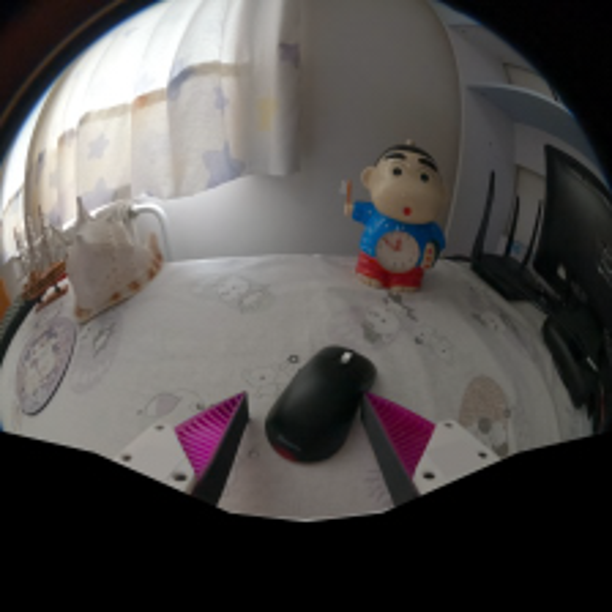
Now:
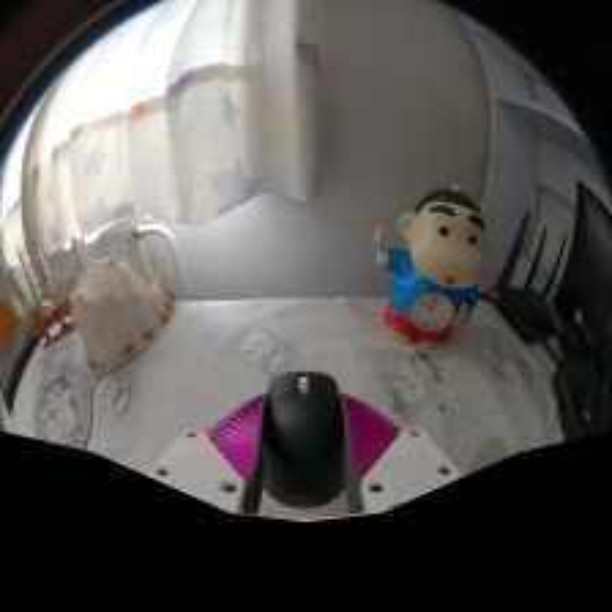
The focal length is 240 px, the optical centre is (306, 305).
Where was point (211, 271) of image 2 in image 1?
[198, 251]
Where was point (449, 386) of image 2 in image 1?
[424, 324]
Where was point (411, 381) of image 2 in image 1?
[383, 316]
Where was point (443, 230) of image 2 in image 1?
[397, 171]
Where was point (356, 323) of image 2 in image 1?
[329, 272]
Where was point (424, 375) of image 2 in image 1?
[397, 313]
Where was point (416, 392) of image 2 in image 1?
[389, 325]
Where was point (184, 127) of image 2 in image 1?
[182, 112]
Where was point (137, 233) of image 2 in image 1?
[132, 212]
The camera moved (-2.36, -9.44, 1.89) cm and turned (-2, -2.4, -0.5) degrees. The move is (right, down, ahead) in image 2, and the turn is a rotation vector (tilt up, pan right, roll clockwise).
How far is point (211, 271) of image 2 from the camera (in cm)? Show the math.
Match in image 1: (198, 251)
Lens distortion: too large to triangulate
Depth ≈ 66.9 cm
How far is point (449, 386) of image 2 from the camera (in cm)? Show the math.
Match in image 1: (424, 324)
Lens distortion: too large to triangulate
Depth ≈ 27.1 cm
